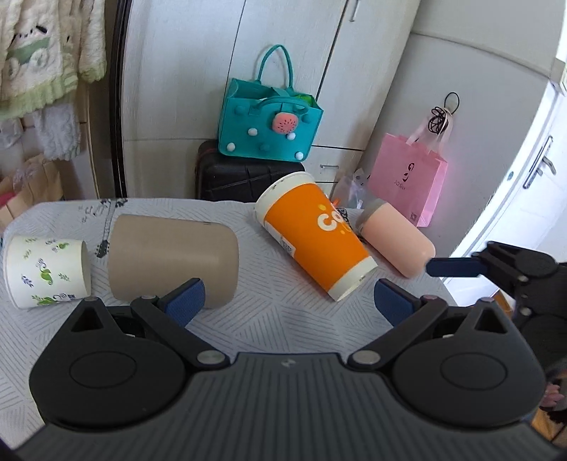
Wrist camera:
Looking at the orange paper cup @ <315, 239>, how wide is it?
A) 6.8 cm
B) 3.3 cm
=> A) 6.8 cm
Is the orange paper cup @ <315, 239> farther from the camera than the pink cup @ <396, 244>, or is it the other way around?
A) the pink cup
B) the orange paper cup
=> A) the pink cup
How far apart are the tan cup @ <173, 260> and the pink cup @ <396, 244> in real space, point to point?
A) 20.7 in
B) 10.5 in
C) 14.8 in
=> B) 10.5 in
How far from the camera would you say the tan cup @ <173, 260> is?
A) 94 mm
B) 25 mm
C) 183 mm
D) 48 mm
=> C) 183 mm
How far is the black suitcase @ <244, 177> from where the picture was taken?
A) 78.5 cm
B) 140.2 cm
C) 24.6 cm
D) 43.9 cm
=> A) 78.5 cm
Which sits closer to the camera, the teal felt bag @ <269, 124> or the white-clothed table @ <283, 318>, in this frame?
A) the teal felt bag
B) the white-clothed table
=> B) the white-clothed table
